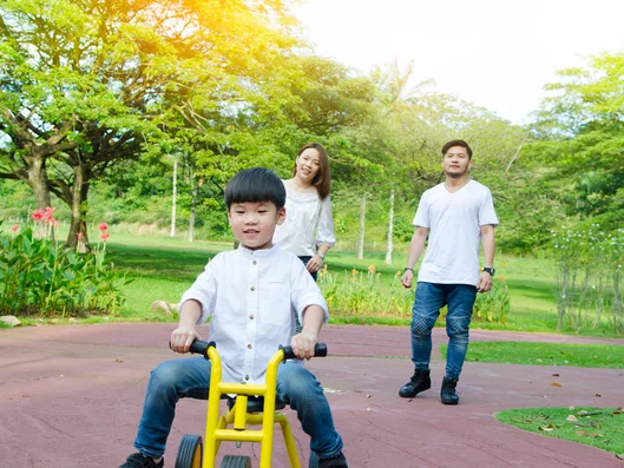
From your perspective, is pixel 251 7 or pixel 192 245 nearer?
pixel 251 7

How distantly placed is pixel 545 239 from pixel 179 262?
17.5 m

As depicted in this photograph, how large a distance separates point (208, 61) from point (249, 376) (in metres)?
17.2

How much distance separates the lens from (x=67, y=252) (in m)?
9.61

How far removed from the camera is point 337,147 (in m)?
28.4

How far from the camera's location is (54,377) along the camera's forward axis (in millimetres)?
5241

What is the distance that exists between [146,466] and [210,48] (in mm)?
19122

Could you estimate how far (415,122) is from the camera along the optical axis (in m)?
35.6

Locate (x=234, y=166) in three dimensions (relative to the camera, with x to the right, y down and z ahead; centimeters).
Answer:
(-187, -162, 1851)

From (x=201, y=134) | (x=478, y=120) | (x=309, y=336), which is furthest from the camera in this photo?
(x=478, y=120)

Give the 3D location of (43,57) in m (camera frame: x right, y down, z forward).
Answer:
(-7.11, -4.68, 20.36)

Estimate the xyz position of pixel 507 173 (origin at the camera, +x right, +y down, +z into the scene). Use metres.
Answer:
(9.15, -2.81, 35.90)

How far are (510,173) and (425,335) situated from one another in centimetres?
3206

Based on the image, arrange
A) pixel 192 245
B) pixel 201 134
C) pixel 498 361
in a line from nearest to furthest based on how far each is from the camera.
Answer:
pixel 498 361
pixel 201 134
pixel 192 245

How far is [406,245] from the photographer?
51695 mm

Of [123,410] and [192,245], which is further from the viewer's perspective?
[192,245]

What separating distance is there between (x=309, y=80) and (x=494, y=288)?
1757 centimetres

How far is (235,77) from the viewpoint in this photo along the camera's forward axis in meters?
18.1

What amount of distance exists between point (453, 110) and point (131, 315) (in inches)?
1189

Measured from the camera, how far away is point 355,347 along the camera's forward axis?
8693 millimetres

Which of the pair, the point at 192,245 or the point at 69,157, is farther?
the point at 192,245

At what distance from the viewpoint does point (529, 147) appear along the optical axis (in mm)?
26784

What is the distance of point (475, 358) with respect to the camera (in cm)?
809
